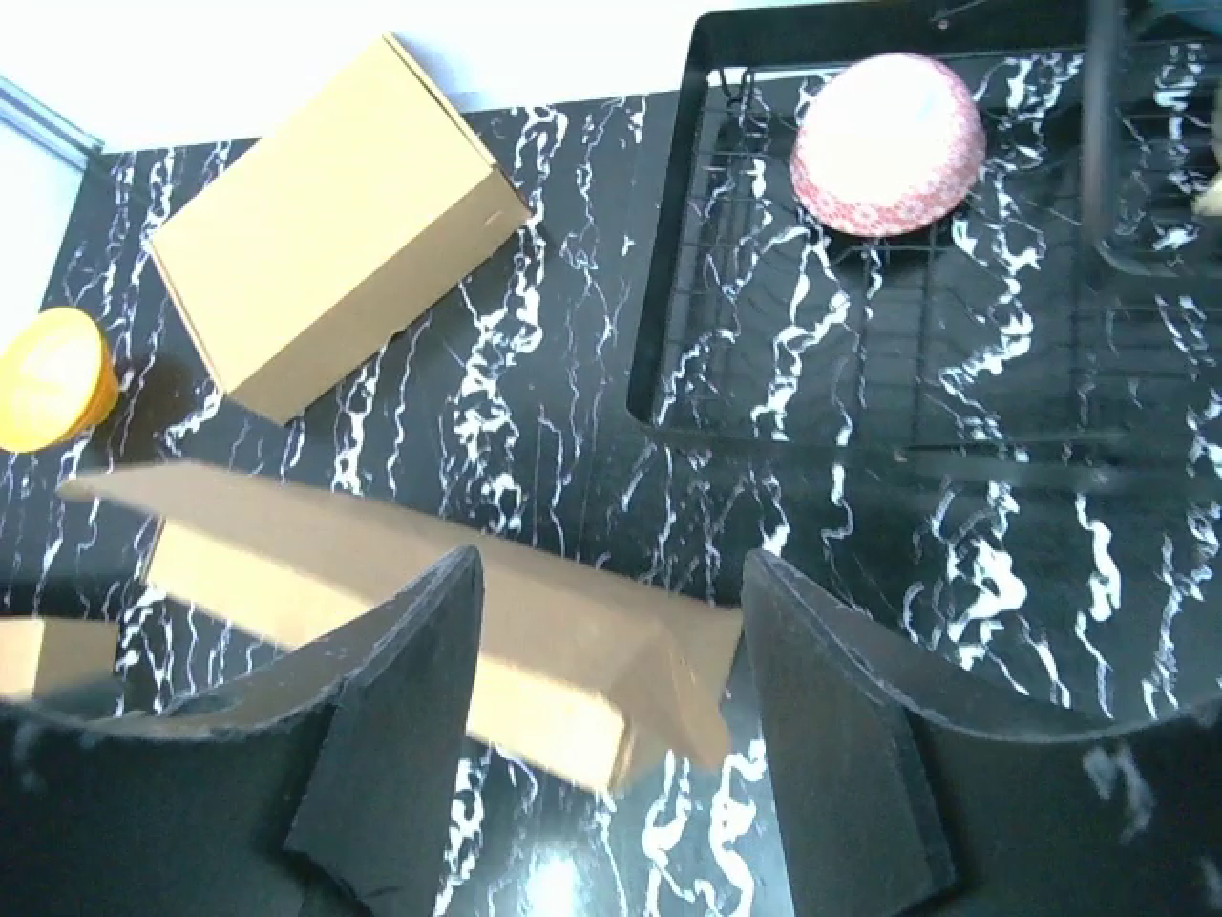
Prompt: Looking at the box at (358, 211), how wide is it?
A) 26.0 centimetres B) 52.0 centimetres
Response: A

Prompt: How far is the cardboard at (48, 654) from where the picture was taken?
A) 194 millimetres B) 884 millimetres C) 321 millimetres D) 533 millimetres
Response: D

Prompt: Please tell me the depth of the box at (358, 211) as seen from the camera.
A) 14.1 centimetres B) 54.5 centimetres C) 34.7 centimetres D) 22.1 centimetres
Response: B

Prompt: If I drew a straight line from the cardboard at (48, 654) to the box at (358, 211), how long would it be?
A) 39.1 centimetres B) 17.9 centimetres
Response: A

